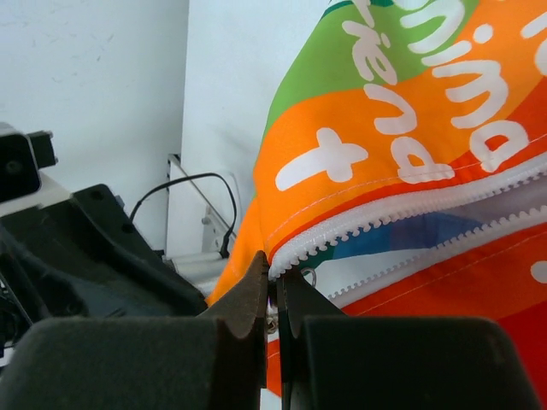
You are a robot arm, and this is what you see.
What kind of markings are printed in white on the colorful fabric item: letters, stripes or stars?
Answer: Letters
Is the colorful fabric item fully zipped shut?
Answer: No, it's open
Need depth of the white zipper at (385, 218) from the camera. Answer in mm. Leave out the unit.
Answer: 109
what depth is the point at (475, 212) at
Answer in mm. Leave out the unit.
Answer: 139
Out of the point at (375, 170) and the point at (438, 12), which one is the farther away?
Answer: point at (438, 12)
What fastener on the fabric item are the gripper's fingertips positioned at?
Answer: Zipper
